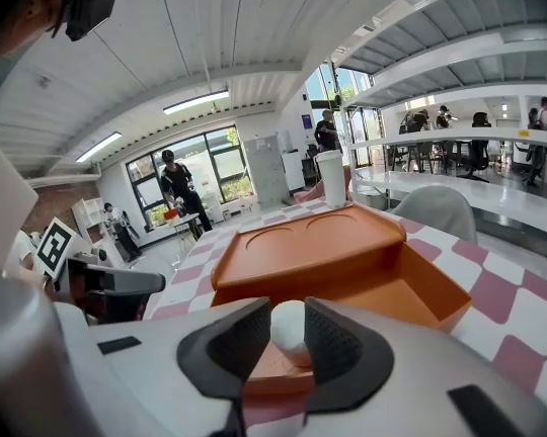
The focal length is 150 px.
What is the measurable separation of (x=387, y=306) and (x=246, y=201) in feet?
13.968

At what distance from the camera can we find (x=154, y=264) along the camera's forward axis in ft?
8.728

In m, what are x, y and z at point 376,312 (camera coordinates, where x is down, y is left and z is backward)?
(0.106, -0.114, -0.132)

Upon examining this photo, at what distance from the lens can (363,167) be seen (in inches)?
201.18

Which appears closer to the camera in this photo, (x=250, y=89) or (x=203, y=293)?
(x=203, y=293)

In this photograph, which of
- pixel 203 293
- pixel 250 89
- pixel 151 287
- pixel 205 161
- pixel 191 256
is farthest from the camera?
pixel 205 161

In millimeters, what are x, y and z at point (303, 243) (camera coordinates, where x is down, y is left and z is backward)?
(34, -41, -204)

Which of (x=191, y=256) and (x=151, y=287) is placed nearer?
(x=151, y=287)

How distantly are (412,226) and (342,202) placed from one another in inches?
9.77

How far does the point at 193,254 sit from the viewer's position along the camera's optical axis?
454mm

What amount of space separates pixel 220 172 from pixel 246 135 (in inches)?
52.04

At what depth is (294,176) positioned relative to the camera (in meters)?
4.157

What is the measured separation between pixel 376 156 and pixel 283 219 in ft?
20.893

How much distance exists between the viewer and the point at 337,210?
272 mm

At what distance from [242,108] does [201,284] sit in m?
4.733

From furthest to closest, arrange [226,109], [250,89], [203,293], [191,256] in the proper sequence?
[226,109] → [250,89] → [191,256] → [203,293]

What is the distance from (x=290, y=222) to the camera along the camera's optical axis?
284 mm

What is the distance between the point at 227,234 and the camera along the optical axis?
0.554 metres

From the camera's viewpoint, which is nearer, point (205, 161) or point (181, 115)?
point (181, 115)

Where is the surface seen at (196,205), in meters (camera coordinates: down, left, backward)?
(-0.215, 1.297, -2.441)

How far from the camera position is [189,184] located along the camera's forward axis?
7.602 feet

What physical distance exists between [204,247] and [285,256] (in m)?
0.394

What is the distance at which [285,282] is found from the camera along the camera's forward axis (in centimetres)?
18.0
